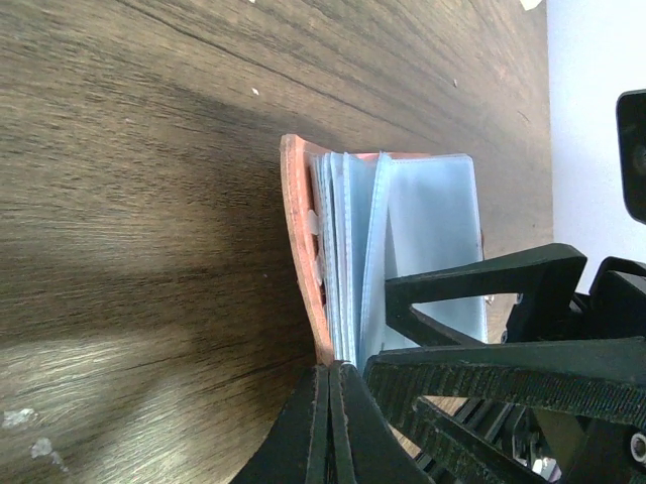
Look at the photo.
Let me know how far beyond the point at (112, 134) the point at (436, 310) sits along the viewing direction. 3.2 inches
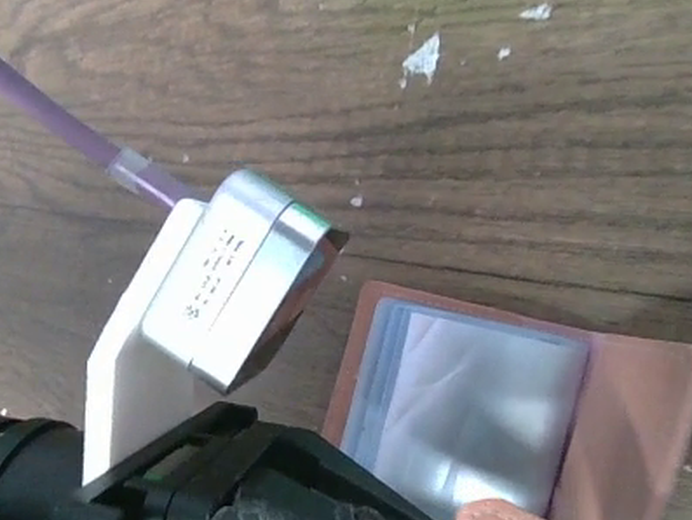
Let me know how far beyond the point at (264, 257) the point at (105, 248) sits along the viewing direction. 8.1 inches
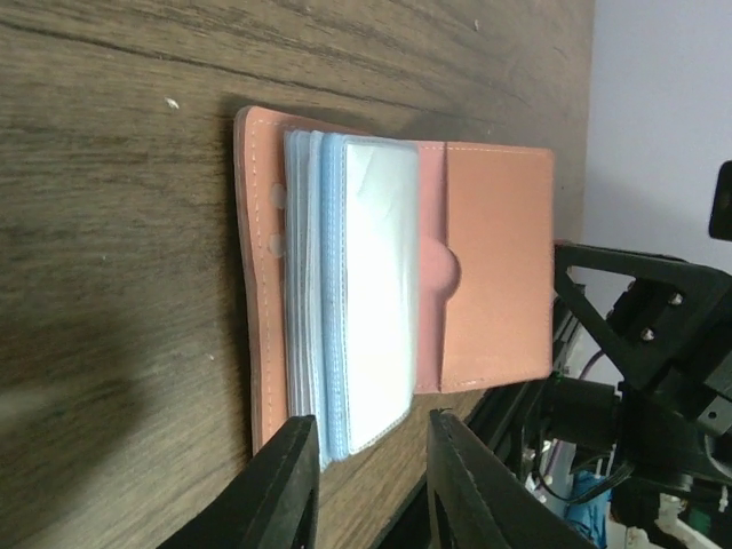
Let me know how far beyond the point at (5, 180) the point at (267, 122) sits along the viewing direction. 1.5 inches
